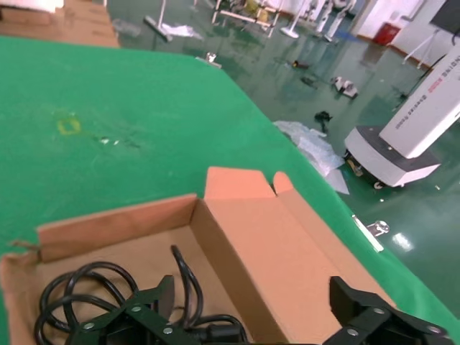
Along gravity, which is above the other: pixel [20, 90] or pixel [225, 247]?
pixel [225, 247]
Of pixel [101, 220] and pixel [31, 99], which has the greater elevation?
pixel [101, 220]
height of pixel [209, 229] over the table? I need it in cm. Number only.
3.2
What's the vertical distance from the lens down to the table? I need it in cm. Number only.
31.2
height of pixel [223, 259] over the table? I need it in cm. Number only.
2.5
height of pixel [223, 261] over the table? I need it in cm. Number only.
2.3
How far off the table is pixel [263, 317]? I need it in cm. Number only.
3.2
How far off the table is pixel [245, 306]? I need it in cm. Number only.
1.5
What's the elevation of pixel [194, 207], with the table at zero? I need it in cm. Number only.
3.3
